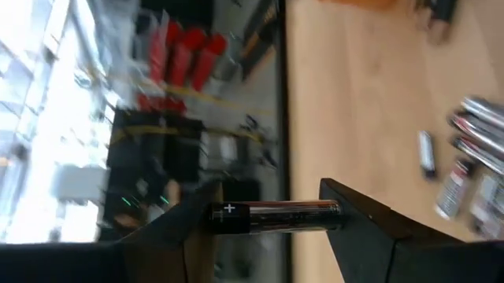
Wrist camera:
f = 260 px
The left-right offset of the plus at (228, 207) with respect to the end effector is 1.8 centimeters to the left.
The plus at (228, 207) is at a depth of 8.2 centimeters.
